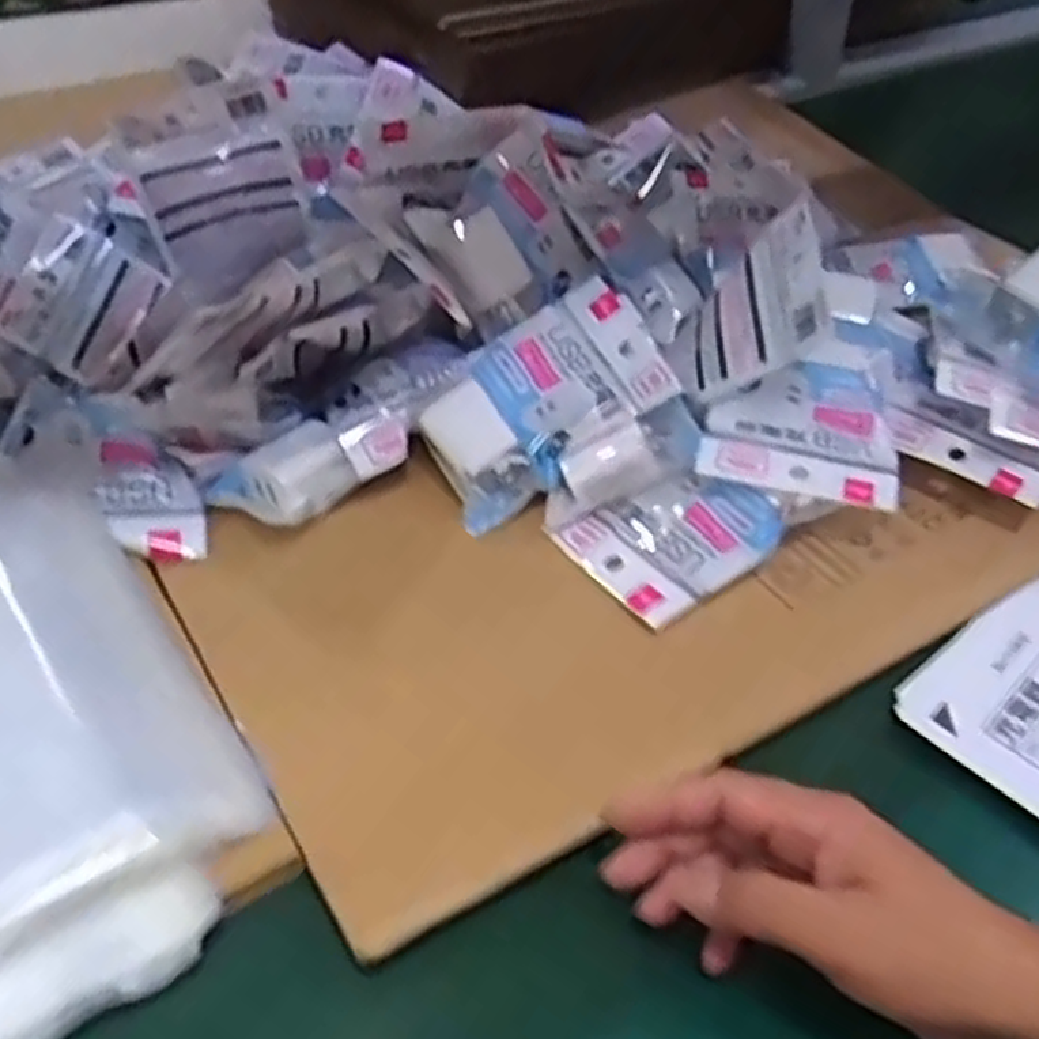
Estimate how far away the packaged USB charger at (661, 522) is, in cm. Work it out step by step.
Opposite edges: (592, 442), (727, 586)
Physical size ≈ 9.8 cm
Apparent size = √((727 − 592)² + (586 − 442)²) = 197 px
Focal length ≈ 1060 px
Distance = focal length × physical size ÷ apparent size = 1060 × 9.8 ÷ 197 = 52.7 cm
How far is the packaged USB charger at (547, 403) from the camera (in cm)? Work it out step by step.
Opposite edges: (441, 471), (650, 333)
Physical size ≈ 13.1 cm
Apparent size = √((650 − 441)² + (471 − 333)²) = 250 px
Distance = focal length × physical size ÷ apparent size = 1060 × 13.1 ÷ 250 = 55.5 cm
